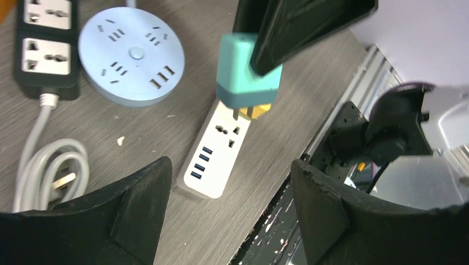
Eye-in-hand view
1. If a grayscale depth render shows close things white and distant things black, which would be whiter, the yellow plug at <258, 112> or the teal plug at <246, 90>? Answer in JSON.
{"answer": "the teal plug"}
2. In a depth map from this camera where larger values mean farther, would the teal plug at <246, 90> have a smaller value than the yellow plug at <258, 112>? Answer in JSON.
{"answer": "yes"}
